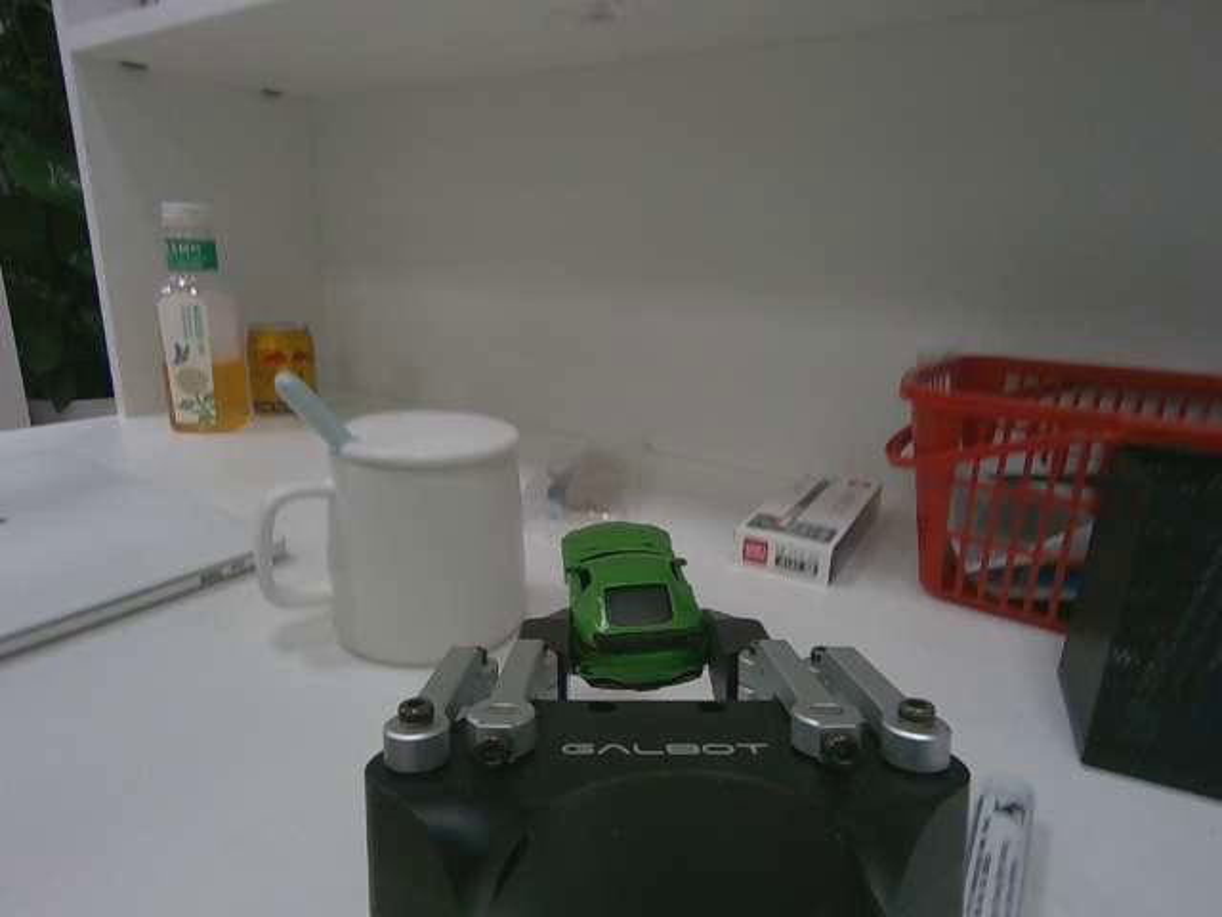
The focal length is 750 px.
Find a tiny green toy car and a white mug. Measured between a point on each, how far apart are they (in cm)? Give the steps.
Tiny green toy car: at (634, 612), depth ≈ 20.1 cm
White mug: at (422, 491), depth ≈ 30.2 cm
Difference across the image ≈ 8.6 cm
Depth difference = 30.2 − 20.1 = 10.1 cm
Straight-line distance = √(difference across the image² + depth difference²) = √(8.6² + 10.1²) = 13.3 cm
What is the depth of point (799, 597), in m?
0.399
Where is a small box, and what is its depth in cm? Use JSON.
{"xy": [804, 533], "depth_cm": 42.6}
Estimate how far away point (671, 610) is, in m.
0.201
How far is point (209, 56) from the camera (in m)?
0.633
